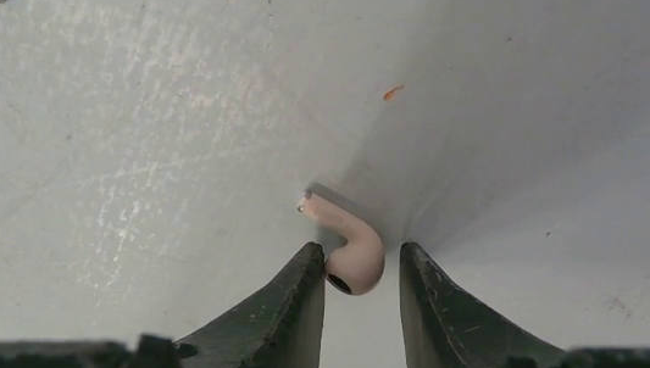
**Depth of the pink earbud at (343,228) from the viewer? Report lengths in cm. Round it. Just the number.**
14

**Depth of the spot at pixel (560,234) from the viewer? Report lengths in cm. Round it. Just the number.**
14

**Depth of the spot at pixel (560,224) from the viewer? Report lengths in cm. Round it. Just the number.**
14

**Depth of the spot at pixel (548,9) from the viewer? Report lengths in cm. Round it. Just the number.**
11

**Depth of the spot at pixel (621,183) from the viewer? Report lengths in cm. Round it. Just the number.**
13

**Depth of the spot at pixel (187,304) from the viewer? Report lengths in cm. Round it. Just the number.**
17

